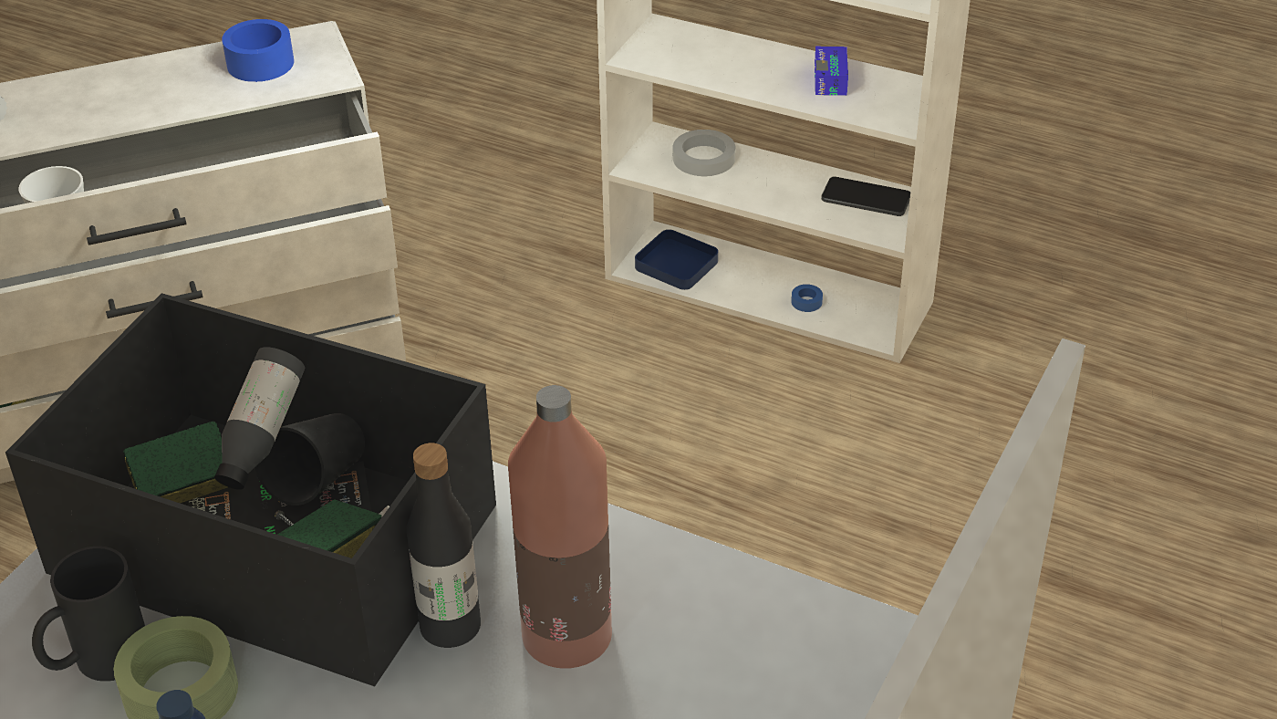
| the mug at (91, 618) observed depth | 1.67 m |
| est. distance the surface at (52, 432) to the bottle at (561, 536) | 0.54 m |
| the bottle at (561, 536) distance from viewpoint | 1.61 m |
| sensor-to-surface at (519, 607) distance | 1.73 m |
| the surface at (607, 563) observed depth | 1.68 m |
